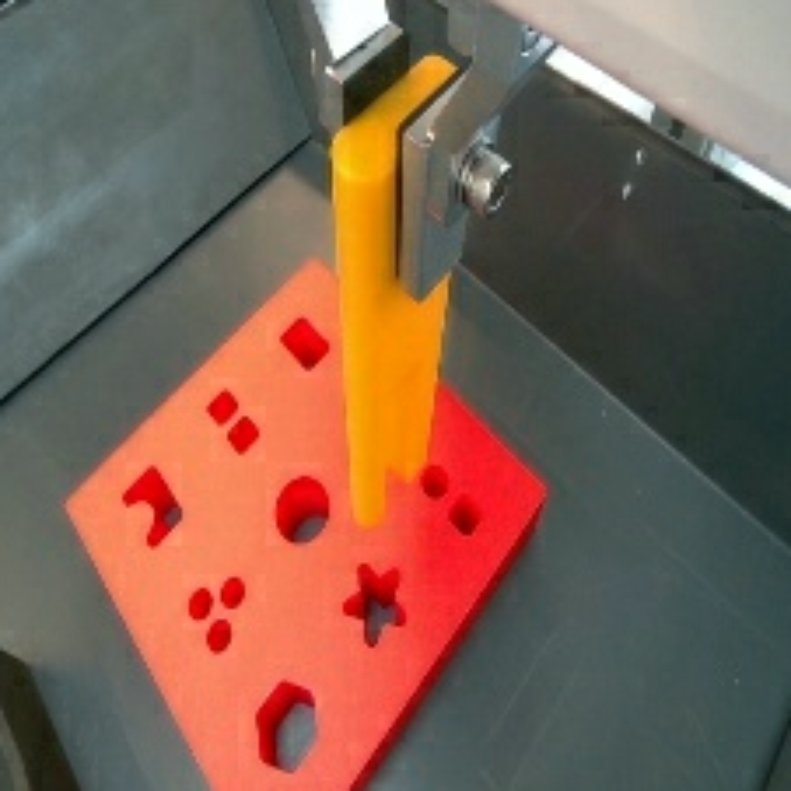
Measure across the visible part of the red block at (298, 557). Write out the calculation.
Real size ≈ 23.2 cm
Edge pixels: (154, 413), (426, 685)
Apparent size = √((426 - 154)² + (685 - 413)²) = 385 px
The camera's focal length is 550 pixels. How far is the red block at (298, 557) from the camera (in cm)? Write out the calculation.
Distance = focal length × real size / apparent size = 550 × 23.2 / 385 = 33.1 cm
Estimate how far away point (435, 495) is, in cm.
37.5
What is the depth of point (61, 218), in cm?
47.5
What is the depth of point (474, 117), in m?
0.11
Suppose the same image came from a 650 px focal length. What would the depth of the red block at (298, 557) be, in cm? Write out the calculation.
Distance = focal length × real size / apparent size = 650 × 23.2 / 385 = 39.2 cm
